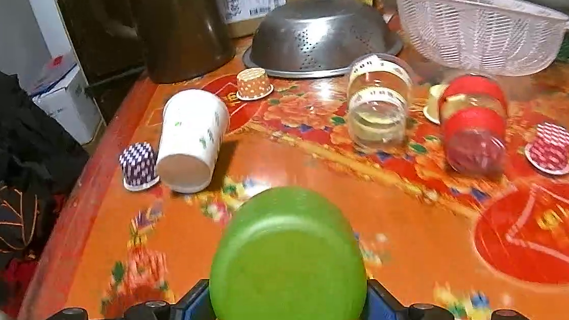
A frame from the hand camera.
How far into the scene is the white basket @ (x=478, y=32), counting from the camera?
36.5 cm

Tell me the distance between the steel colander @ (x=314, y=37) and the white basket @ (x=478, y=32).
22.8 cm

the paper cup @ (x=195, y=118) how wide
5.6 cm

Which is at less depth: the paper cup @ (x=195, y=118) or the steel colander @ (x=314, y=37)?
the paper cup

